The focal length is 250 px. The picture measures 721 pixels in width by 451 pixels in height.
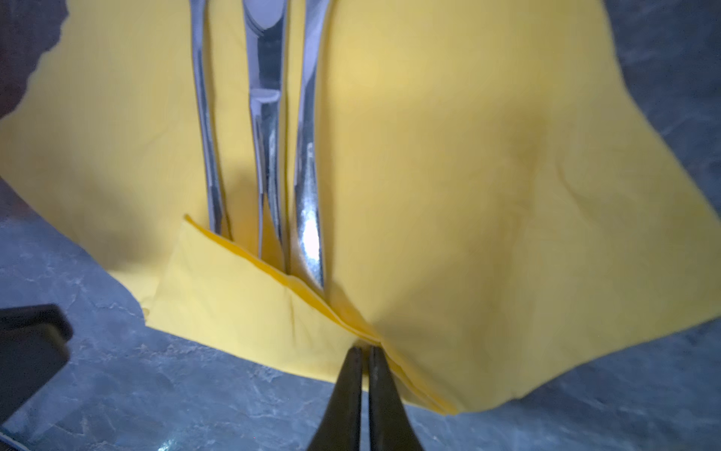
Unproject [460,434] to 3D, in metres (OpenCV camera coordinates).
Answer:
(0.036, 0.076, 0.094)

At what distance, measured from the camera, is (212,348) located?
0.12m

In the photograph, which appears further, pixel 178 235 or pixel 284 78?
pixel 178 235

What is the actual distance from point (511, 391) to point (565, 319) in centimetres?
3.0

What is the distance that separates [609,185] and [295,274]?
95mm

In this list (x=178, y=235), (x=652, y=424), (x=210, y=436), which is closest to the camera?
(x=652, y=424)

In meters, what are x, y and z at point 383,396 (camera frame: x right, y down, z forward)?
(0.005, 0.045, 0.068)

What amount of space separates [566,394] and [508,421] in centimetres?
2.1

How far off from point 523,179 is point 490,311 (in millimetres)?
38

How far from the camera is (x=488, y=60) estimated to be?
0.06 meters

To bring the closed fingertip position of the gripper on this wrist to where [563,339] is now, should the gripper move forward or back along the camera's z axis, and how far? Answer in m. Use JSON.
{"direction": "back", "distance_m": 0.020}

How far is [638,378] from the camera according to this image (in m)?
0.07

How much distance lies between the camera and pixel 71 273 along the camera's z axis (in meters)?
0.15

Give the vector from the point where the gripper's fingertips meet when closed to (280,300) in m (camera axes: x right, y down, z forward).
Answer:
(-0.030, -0.021, 0.001)

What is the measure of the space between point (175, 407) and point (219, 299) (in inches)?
4.02

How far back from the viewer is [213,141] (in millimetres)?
92

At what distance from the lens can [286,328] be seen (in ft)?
0.32

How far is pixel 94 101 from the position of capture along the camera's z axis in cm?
10.6

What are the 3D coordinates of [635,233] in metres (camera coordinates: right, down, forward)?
(0.068, 0.004, 0.063)

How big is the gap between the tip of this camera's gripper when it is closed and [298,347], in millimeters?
25

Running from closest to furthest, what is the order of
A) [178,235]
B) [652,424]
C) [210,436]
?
[652,424], [178,235], [210,436]

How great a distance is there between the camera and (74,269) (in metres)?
0.15

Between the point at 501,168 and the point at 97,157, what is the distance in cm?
16.0

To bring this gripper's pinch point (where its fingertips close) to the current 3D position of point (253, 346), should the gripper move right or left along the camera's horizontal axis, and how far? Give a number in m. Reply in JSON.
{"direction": "left", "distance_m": 0.046}

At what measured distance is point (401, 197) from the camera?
7.7 centimetres

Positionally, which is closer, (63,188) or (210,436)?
(63,188)

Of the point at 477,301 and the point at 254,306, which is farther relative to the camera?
the point at 254,306
